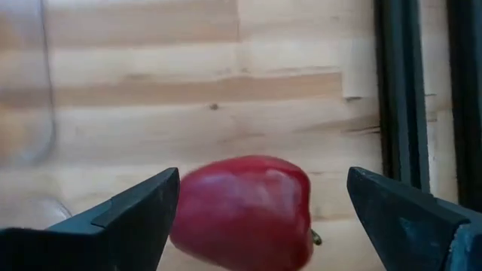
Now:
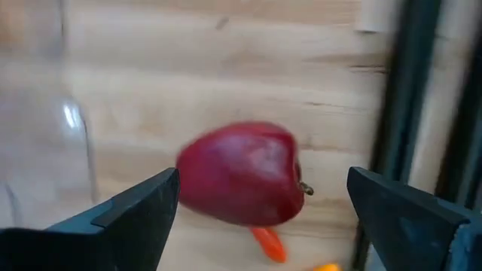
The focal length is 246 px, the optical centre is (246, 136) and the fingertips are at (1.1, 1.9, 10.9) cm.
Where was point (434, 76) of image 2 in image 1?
[427, 129]
